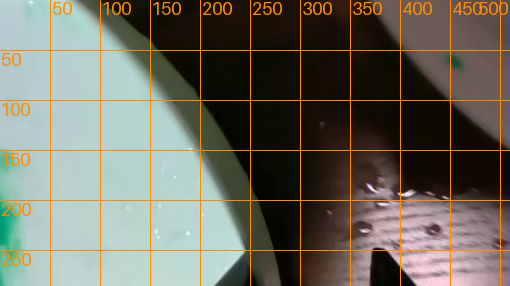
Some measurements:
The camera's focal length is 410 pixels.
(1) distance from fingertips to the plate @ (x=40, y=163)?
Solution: 0.098 metres
